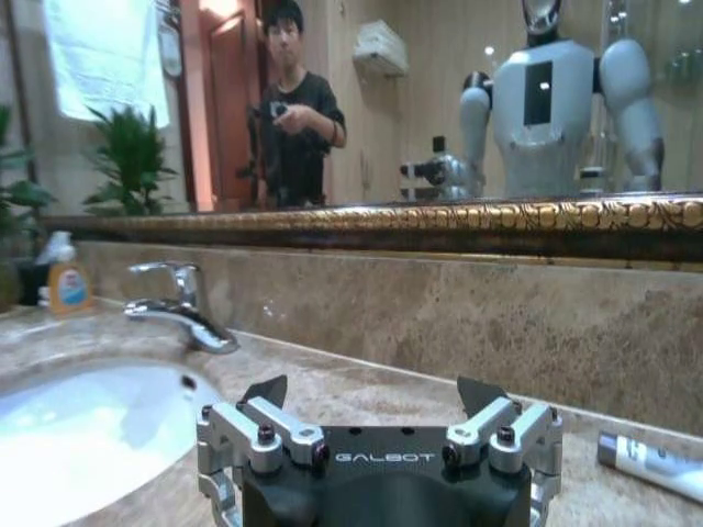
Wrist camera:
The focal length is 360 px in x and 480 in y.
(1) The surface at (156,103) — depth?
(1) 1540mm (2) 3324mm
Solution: 1
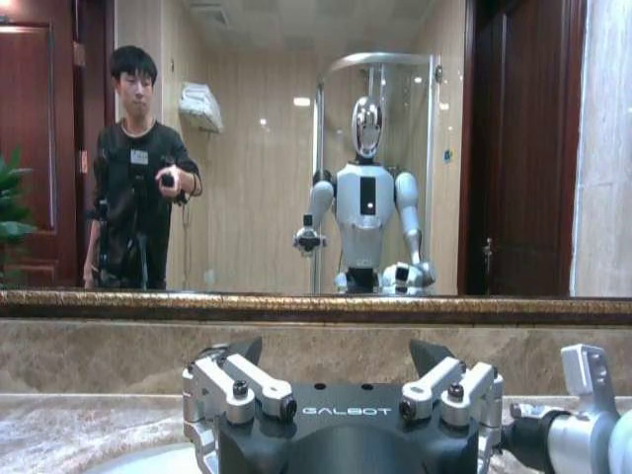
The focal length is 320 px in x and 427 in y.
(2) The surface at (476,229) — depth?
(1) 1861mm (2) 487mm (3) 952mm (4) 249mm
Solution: 1
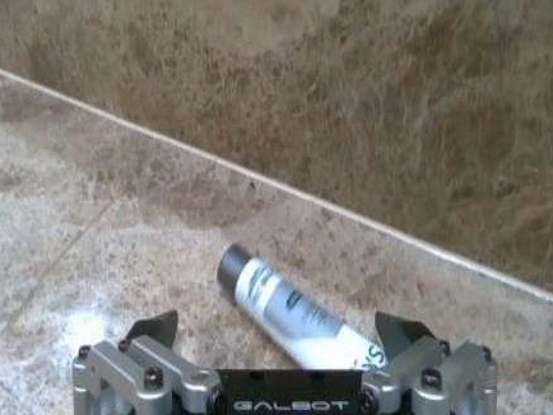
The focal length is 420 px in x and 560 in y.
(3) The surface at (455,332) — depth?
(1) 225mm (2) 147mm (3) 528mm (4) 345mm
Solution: 1
